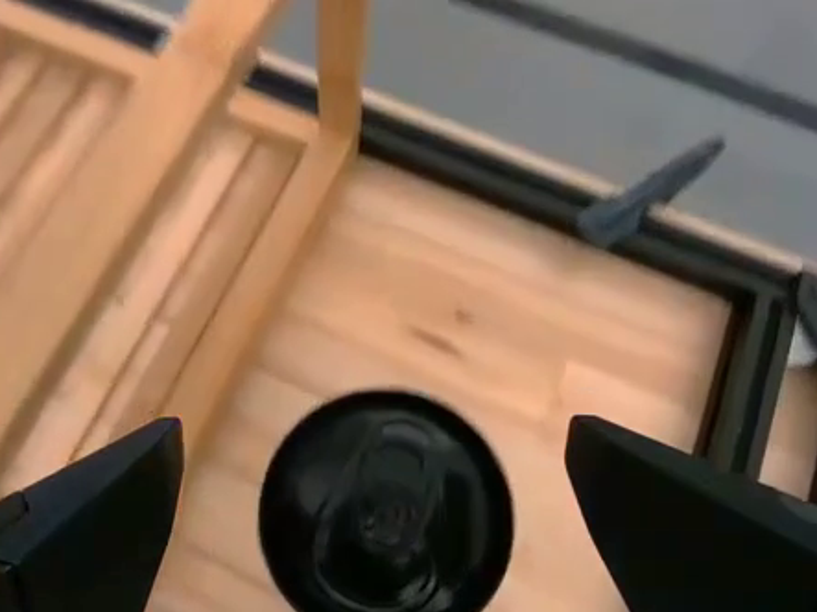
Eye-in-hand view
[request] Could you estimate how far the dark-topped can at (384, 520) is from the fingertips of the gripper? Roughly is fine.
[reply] 3 centimetres away.
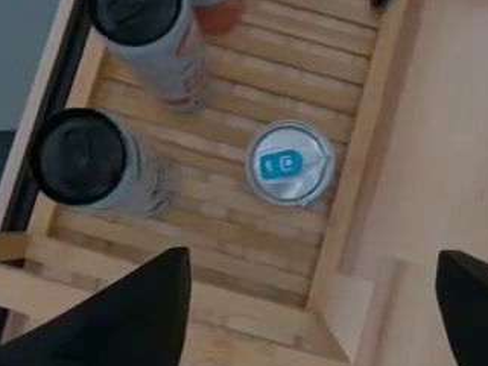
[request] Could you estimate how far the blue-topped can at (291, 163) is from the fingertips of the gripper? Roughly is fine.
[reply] 18 centimetres away.
